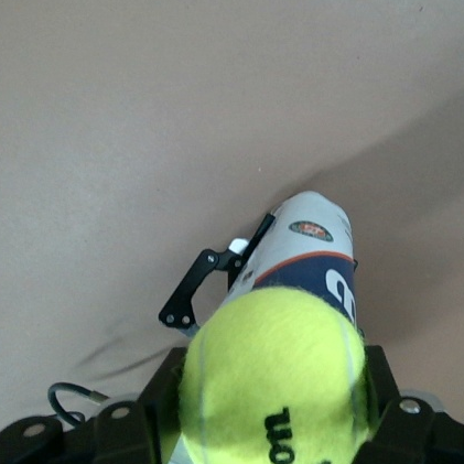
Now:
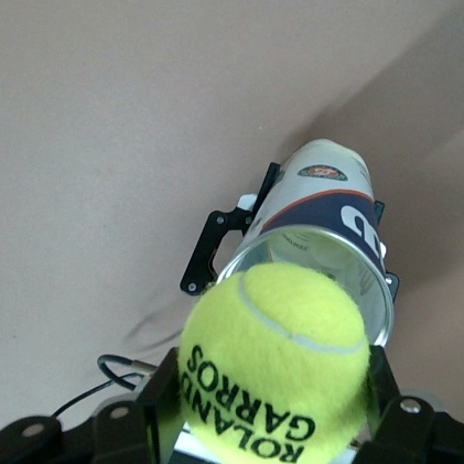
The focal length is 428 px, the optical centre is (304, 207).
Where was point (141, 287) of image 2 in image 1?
[108, 309]
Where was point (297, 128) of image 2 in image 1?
[292, 177]
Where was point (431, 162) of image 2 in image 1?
[410, 227]
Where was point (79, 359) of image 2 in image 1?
[22, 379]
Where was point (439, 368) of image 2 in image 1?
hidden
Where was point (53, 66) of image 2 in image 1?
[70, 83]
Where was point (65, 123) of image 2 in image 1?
[68, 137]
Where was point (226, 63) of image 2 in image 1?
[237, 107]
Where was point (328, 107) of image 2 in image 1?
[324, 162]
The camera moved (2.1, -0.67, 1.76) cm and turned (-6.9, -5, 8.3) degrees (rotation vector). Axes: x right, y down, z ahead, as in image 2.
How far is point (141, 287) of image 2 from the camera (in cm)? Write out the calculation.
Match in image 1: (108, 309)
Lens distortion: small
Without the rotation = (108, 309) rotated by (6.9, 5, -8.3) degrees = (167, 276)
Shift in x = 167 - 141 = 26 px
Pixels from centre = 167 - 304 = -137 px
Depth = (focal length × move right - pixels from centre × move ahead) / shift = (428 × 2.1 - (-137) × 1.76) / 26 = (898.8 - (-241.12)) / 26 = 1139.92 / 26 = 43.8 cm
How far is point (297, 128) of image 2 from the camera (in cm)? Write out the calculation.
Match in image 1: (292, 177)
Lens distortion: small
Without the rotation = (292, 177) rotated by (6.9, 5, -8.3) degrees = (321, 124)
Shift in x = 321 - 297 = 24 px
Pixels from centre = 321 - 304 = 17 px
Depth = (focal length × move right - pixels from centre × move ahead) / shift = (428 × 2.1 - 17 × 1.76) / 24 = (898.8 - 29.92) / 24 = 868.88 / 24 = 36.2 cm
